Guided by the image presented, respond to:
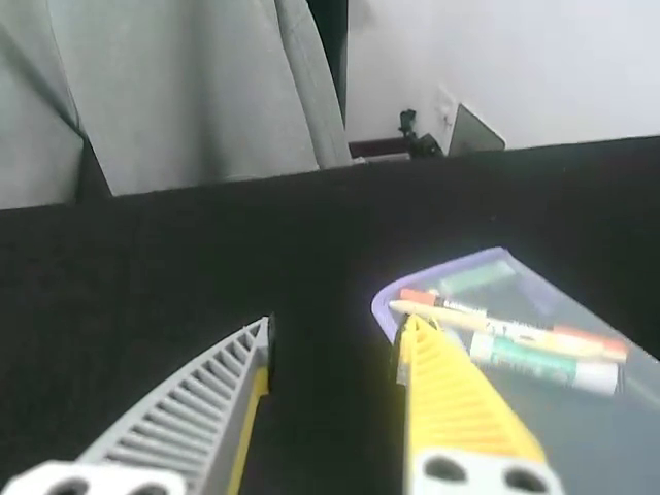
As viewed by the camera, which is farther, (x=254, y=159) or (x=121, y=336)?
(x=254, y=159)

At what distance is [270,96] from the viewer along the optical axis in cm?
60.2

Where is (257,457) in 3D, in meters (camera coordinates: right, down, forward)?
(-0.043, 0.126, 0.282)

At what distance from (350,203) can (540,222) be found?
0.188 m

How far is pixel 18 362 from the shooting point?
0.355m

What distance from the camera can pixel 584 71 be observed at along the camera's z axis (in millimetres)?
992

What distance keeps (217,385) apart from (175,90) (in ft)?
1.780

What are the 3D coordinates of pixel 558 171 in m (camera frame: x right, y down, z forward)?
(0.252, -0.084, 0.514)

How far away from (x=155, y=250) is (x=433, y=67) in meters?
1.437

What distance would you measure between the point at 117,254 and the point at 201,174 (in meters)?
0.194

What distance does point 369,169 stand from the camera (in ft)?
1.802

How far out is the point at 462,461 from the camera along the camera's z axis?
7.6cm

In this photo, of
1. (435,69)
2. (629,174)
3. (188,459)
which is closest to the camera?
(188,459)

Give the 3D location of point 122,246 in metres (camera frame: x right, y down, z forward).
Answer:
(-0.208, -0.001, 0.470)

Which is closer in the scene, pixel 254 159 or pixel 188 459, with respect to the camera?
pixel 188 459

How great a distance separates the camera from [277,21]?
588 millimetres

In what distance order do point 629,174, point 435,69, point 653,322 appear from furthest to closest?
point 435,69 > point 629,174 > point 653,322

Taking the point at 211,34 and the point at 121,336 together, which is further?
the point at 211,34

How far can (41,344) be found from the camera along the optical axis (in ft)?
1.209

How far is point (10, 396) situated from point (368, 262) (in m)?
0.291

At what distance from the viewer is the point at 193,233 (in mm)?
478

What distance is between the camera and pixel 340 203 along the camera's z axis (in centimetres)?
49.9

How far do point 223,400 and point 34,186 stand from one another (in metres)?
0.585
